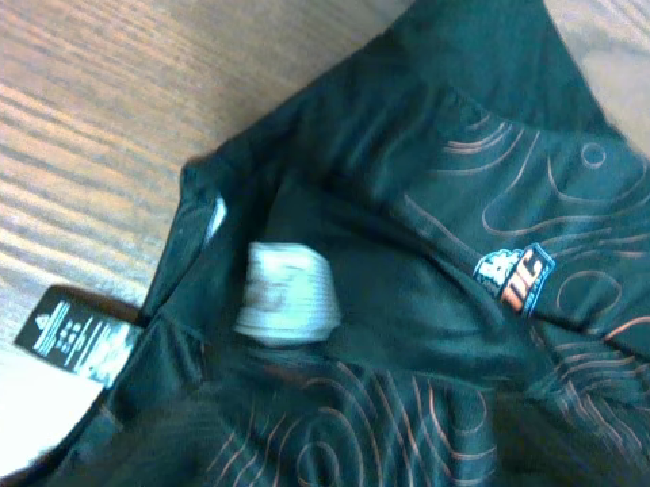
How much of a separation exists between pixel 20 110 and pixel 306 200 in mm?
133

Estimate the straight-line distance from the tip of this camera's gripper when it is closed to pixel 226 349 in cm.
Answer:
13.2

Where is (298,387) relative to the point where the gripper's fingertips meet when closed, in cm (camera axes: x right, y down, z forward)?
(-1.8, 3.7, 12.3)

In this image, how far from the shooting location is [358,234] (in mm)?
233

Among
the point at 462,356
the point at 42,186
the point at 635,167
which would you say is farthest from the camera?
the point at 635,167

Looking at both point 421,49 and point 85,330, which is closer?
point 85,330

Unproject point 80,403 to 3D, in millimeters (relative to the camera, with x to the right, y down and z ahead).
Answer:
(-113, 75, 210)

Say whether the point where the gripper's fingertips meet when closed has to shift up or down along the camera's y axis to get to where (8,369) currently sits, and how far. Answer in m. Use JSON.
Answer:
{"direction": "down", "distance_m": 0.022}

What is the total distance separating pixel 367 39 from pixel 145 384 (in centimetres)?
21.1

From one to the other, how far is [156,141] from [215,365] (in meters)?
0.111

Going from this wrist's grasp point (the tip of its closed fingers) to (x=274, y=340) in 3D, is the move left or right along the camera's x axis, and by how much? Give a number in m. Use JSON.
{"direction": "left", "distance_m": 0.030}

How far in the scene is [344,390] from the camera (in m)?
0.224

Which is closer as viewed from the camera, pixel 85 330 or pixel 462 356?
pixel 85 330

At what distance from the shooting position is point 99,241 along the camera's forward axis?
0.211m

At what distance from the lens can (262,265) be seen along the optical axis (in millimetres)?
215

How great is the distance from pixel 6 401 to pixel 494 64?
12.09 inches

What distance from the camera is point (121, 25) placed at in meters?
0.212

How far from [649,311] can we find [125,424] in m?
0.331

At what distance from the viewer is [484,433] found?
0.241m

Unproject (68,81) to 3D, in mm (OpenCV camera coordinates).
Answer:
(-116, -74, 207)

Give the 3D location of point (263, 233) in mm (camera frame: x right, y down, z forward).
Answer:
(-30, -5, 220)

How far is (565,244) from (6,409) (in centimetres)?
31.2

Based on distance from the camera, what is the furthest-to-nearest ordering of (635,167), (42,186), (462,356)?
(635,167), (462,356), (42,186)

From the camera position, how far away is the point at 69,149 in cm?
20.8

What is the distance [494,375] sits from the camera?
9.76 inches

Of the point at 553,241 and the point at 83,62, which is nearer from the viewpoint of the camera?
the point at 83,62

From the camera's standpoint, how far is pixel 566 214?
0.888 feet
